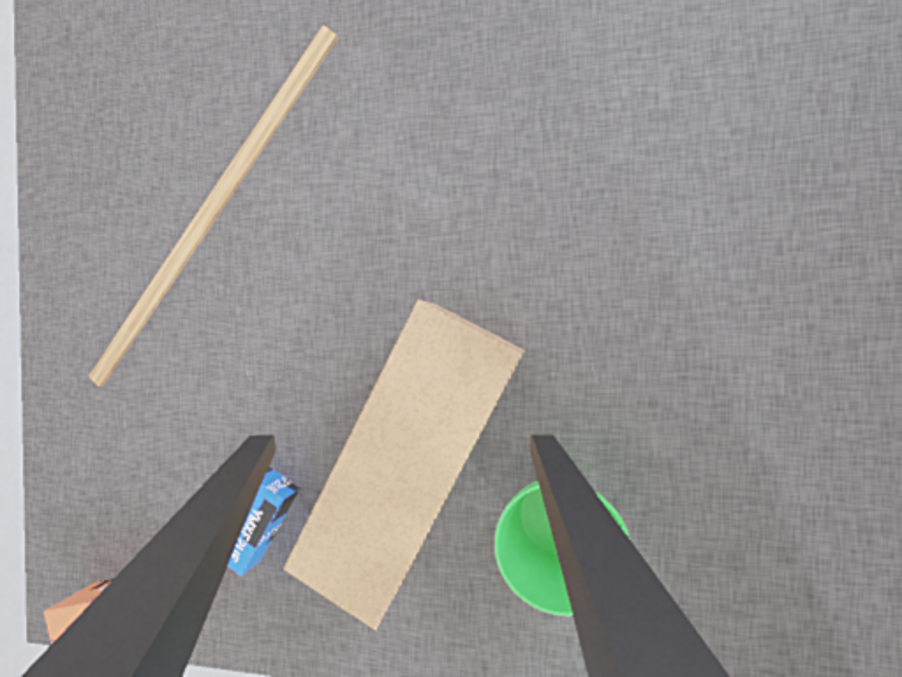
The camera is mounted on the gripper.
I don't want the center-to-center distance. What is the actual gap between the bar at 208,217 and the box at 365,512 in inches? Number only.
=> 6.1
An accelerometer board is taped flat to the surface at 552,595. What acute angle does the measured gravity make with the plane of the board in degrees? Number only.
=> 11
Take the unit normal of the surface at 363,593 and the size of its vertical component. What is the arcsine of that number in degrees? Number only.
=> 90
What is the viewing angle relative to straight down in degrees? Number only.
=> 11
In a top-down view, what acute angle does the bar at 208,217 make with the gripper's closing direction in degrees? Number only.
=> 52
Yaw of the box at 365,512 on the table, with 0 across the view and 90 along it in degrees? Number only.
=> 63
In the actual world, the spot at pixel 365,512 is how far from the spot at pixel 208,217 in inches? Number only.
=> 8.5
